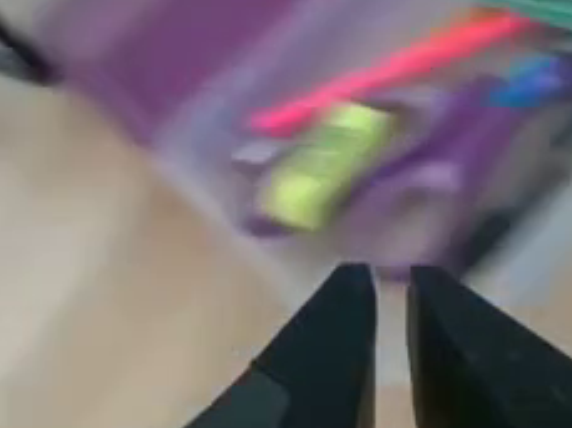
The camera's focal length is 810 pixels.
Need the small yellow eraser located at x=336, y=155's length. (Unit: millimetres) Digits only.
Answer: 49
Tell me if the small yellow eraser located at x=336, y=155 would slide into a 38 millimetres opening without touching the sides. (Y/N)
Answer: Y
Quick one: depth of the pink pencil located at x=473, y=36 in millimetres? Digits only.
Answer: 286
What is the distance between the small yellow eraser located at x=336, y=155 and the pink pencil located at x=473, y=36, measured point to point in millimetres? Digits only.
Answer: 69
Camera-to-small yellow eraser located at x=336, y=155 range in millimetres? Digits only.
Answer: 264
